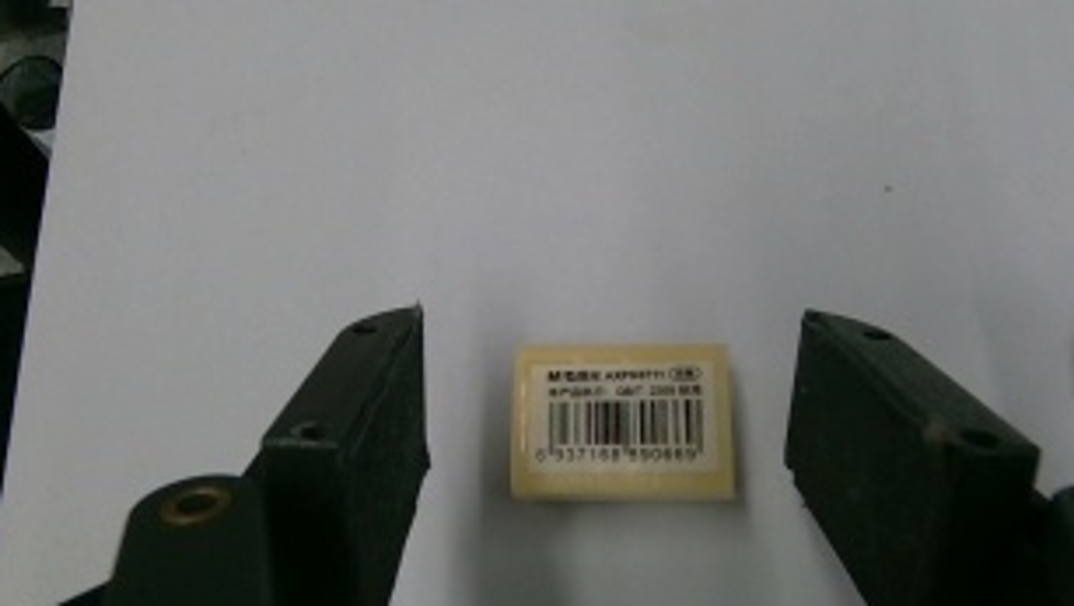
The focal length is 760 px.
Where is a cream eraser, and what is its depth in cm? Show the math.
Pixel: (620, 418)
Edges: (516, 422), (729, 422)
Apparent size = 729 - 516 = 213 px
True size ~ 3.1 cm
Depth = focal length * true size / apparent size = 760 * 3.1 / 213 = 11.1 cm
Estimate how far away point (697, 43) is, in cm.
14.7
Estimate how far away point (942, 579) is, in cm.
6.8
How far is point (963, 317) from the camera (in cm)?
12.4
